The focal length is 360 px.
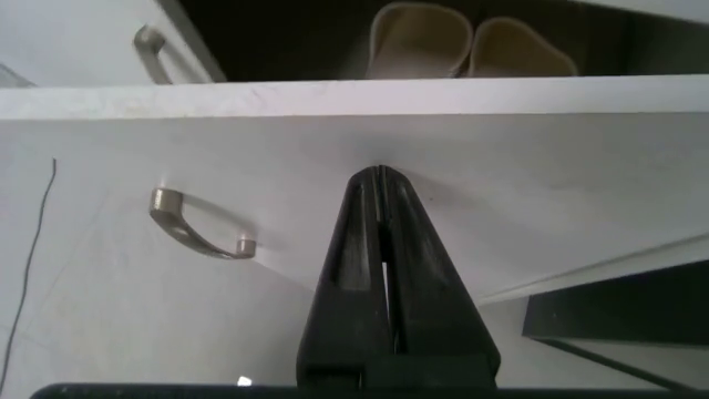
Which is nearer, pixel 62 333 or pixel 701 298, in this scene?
pixel 701 298

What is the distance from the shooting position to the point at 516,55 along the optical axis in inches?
13.53

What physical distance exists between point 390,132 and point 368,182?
1.8cm

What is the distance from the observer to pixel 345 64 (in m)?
0.391

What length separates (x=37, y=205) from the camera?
112.8 centimetres

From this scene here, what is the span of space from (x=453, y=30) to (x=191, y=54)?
0.249m

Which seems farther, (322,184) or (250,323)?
(250,323)

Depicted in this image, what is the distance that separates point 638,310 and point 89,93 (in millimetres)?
606

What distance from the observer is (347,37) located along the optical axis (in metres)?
0.402

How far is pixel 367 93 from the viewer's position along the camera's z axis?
0.105 metres

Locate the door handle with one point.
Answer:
(186,231)

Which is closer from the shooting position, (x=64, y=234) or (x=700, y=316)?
(x=700, y=316)

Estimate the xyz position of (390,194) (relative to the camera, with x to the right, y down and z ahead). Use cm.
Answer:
(1.2, -0.1, 11.5)

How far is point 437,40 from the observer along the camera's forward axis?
356 mm

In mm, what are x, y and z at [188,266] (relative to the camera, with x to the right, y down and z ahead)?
(-466, 196, 1024)

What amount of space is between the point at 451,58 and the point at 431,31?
0.033m

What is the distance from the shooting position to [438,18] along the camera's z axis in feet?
1.150

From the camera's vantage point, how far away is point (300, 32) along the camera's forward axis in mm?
415
